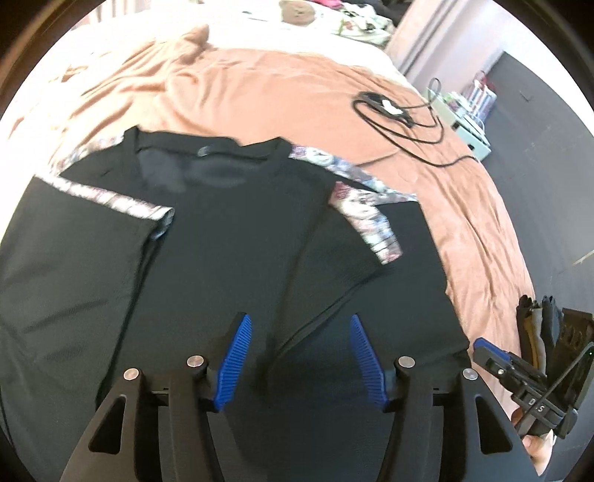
So how far is the spot at pixel (117, 293) from the spot at pixel (409, 275) in cm? Return JSON.
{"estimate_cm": 24.5}
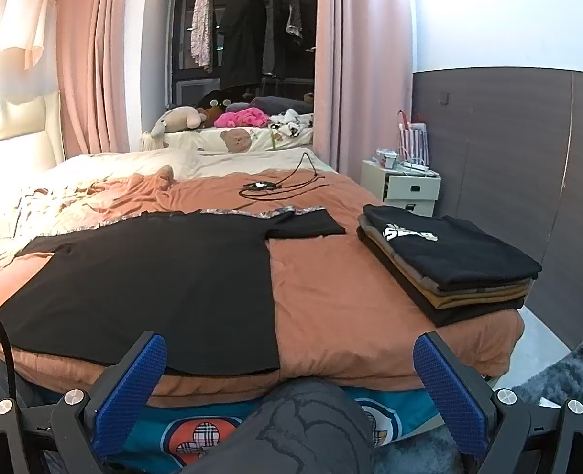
So how far is the spot at pixel (214, 371) from the spot at pixel (215, 164) in cm? Return JSON.
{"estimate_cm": 134.9}
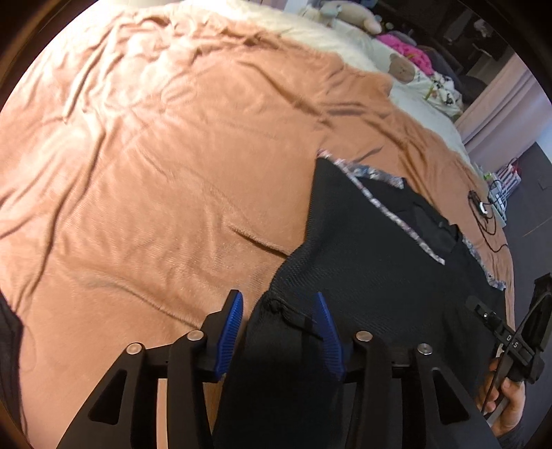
So how far is the spot at pixel (258, 135) from the spot at pixel (333, 418) in cm? Return JSON.
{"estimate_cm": 30.9}
